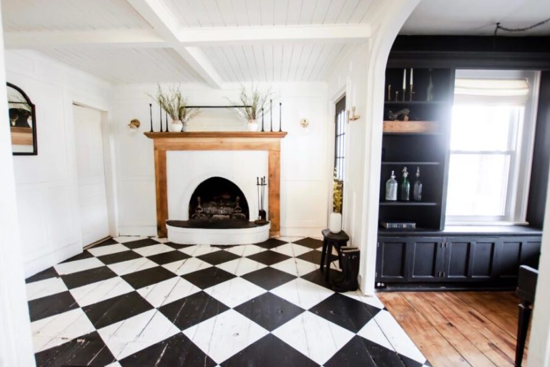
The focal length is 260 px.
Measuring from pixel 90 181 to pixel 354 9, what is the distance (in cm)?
412

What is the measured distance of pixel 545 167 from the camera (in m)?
2.73

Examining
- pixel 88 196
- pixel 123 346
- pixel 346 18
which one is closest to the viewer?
pixel 123 346

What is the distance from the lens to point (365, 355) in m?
1.70

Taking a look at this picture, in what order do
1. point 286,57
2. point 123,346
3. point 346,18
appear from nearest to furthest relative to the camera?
point 123,346 < point 346,18 < point 286,57

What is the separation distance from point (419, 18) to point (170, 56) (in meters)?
2.60

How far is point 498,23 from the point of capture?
94.9 inches

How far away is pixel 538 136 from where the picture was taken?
9.17 ft

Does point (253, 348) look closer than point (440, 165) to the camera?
Yes

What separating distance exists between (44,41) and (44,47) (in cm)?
24

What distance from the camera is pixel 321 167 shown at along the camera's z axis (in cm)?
429

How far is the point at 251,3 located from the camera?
6.69 feet

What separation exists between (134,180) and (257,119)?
90.9 inches

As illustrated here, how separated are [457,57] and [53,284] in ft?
15.2

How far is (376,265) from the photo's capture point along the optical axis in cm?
258

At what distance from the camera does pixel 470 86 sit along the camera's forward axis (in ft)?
9.12

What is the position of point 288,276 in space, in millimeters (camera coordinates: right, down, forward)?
(141, 1037, 2856)

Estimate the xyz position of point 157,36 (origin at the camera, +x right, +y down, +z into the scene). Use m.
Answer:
(-1.10, -1.36, 2.42)

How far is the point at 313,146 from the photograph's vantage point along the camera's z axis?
4288 millimetres

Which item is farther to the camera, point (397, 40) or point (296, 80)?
point (296, 80)

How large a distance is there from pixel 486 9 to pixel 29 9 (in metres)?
3.65

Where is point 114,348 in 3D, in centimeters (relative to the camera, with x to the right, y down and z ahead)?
(-111, 114, 170)

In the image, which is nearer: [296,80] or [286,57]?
[286,57]
